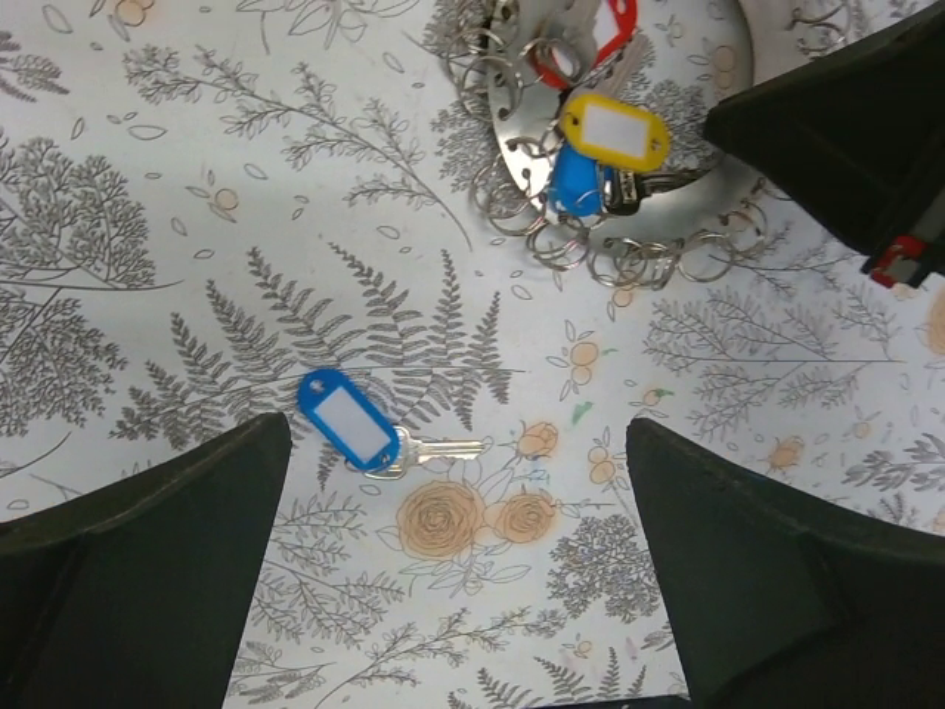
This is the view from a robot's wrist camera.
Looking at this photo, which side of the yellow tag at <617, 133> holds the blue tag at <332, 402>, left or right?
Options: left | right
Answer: left
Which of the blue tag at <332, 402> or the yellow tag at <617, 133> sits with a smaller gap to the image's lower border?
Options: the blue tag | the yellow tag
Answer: the blue tag
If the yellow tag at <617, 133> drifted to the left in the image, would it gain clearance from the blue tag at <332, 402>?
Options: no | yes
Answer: no
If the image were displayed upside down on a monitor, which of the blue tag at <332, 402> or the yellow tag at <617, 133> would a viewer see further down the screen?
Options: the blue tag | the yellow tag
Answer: the yellow tag
